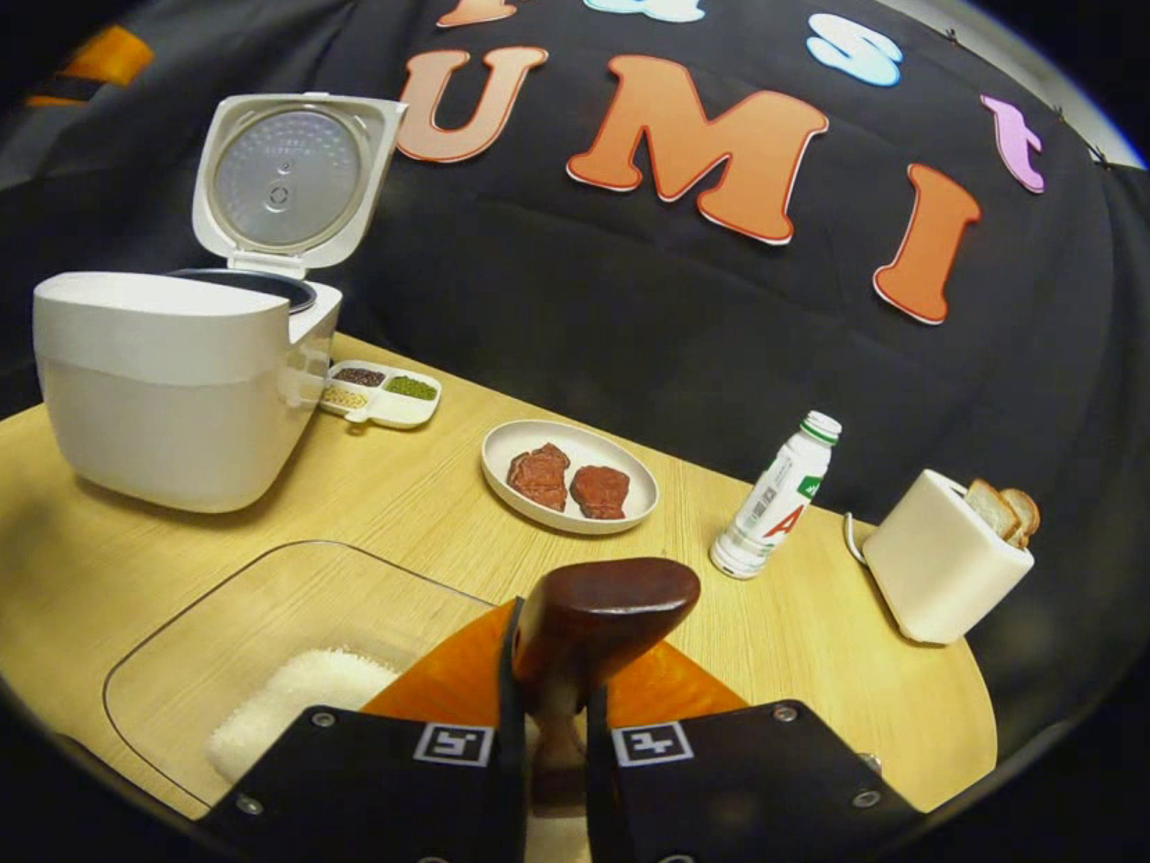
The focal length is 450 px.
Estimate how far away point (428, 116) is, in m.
0.651
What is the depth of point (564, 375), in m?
0.746
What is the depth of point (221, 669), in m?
0.152
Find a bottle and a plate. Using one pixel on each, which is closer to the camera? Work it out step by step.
Bottle: at (782, 495), depth ≈ 36.0 cm
Plate: at (522, 435), depth ≈ 55.2 cm
Depths: 36.0 < 55.2
Answer: bottle
